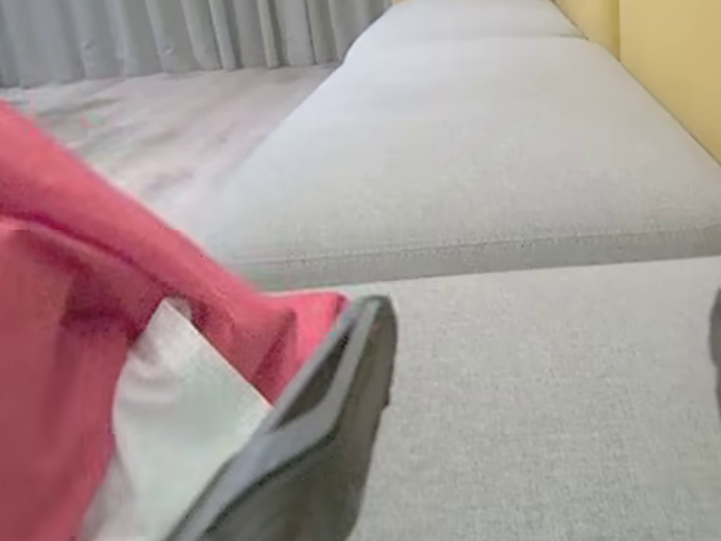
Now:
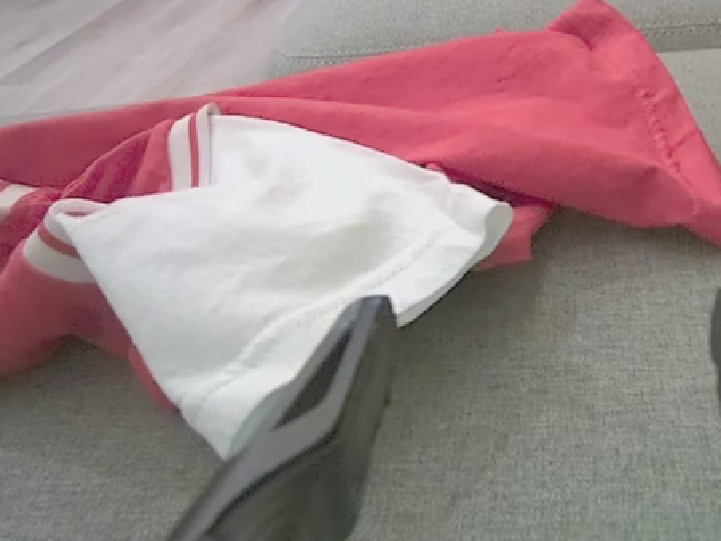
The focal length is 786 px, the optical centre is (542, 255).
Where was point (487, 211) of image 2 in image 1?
hidden
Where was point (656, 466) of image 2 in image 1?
out of view
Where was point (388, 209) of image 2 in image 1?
hidden
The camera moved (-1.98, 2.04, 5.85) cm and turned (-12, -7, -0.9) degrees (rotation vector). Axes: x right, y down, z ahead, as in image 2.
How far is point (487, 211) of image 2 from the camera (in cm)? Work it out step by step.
Same point in image 1: hidden, so can't triangulate
Estimated depth ≈ 21.0 cm
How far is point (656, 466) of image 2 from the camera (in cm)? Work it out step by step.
Same point in image 1: out of view, so can't triangulate
Estimated depth ≈ 19.3 cm
